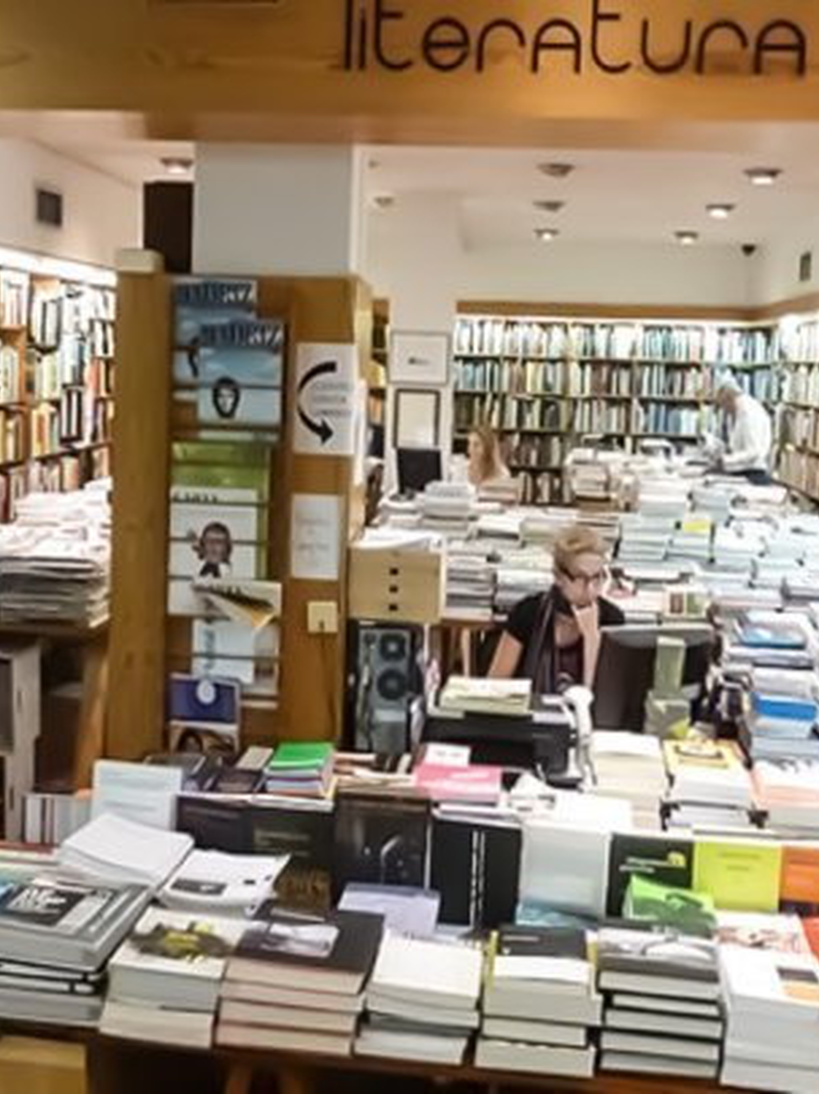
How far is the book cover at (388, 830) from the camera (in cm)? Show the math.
Edge pixels: (384, 789), (384, 885)
Real size ~ 19.0 cm
Size in the image = 885 - 789 = 96 px
Focal length ~ 1520 px
Distance from the camera = focal length * real size / size in the image = 1520 * 19.0 / 96 = 300.8 cm
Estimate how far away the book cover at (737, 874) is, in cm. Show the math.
Edge pixels: (691, 874), (781, 874)
Real size ~ 17.3 cm
Size in the image = 781 - 691 = 90 px
Distance from the camera = focal length * real size / size in the image = 1520 * 17.3 / 90 = 292.2 cm
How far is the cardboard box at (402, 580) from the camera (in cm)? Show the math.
Edge pixels: (347, 585), (445, 585)
Real size ~ 28.1 cm
Size in the image = 445 - 347 = 98 px
Distance from the camera = focal length * real size / size in the image = 1520 * 28.1 / 98 = 435.8 cm
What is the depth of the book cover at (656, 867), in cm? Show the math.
Edge pixels: (607, 876), (692, 876)
Real size ~ 16.3 cm
Size in the image = 692 - 607 = 85 px
Distance from the camera = focal length * real size / size in the image = 1520 * 16.3 / 85 = 291.5 cm
